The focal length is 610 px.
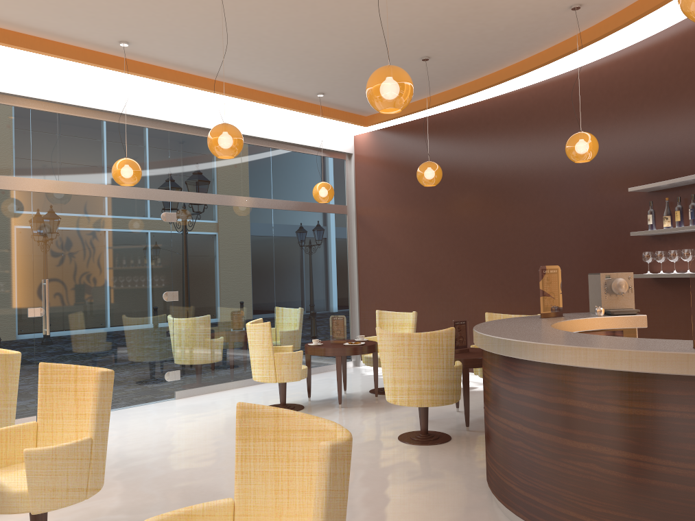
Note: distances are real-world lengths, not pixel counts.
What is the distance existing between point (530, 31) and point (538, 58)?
0.72m

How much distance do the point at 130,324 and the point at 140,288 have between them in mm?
454

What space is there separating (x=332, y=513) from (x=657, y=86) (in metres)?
5.88

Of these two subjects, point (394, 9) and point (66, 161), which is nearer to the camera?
point (394, 9)

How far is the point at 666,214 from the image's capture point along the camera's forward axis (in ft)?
19.0

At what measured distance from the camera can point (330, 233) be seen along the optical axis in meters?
9.68

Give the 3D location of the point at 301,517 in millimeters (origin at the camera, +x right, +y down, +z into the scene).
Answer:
(-160, 896, 2116)

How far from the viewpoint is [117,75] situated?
7007 mm

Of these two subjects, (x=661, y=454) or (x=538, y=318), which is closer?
(x=661, y=454)

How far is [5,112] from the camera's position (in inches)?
251

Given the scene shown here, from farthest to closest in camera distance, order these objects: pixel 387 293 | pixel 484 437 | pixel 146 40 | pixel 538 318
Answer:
1. pixel 387 293
2. pixel 146 40
3. pixel 484 437
4. pixel 538 318

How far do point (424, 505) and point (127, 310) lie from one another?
15.3 ft

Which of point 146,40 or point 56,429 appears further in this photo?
point 146,40

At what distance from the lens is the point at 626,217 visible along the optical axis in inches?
254

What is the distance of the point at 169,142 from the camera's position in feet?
25.4

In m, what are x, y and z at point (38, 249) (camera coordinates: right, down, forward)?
(-3.34, -0.11, 6.56)

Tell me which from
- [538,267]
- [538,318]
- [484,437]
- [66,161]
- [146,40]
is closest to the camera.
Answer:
[538,318]

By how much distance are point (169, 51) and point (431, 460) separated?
16.4 ft

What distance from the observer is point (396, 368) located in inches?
206

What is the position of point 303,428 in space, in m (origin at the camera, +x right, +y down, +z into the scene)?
(-0.16, 0.60, 2.16)

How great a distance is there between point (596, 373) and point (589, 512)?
688mm

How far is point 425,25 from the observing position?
616 centimetres

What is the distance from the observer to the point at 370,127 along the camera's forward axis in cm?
981
